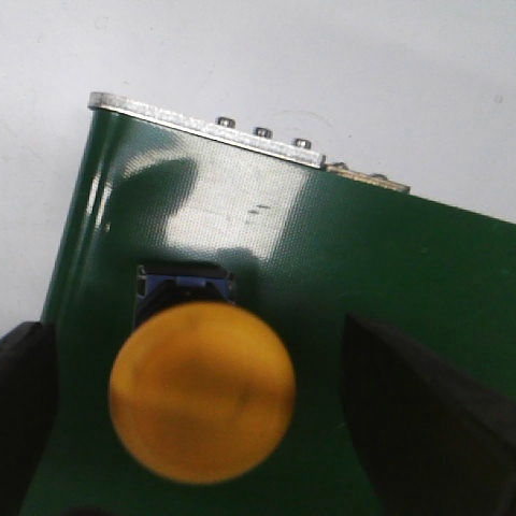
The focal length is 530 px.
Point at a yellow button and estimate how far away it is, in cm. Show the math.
Pixel: (200, 390)
Endpoints: (109, 392), (295, 392)
Span in the image = 295 - 109 = 186 px
Physical span ≈ 3.9 cm
Depth = focal length * physical span / span in the image = 530 * 3.9 / 186 = 11.1 cm
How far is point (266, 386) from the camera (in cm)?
10.8
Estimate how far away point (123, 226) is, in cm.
17.2
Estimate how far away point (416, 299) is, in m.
0.18
